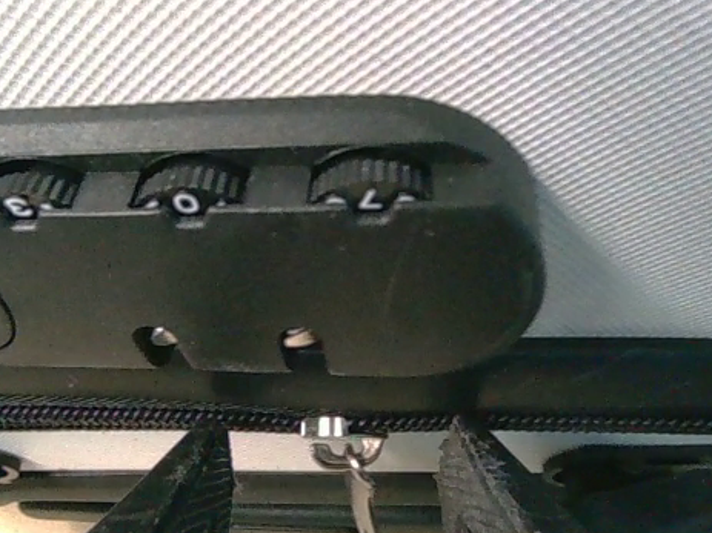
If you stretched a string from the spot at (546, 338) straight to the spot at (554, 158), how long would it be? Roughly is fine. They're about 4 cm apart.
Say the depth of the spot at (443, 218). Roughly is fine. It's about 6 cm away.
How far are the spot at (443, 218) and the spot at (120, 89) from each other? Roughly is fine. approx 4 cm
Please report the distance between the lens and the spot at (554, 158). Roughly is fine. The depth is 7 cm.
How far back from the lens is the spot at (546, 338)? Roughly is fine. About 9 cm from the camera.
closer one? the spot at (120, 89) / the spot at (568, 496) The nearer one is the spot at (120, 89).
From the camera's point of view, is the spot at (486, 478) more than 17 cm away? No.
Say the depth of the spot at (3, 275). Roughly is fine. 7 cm, roughly.
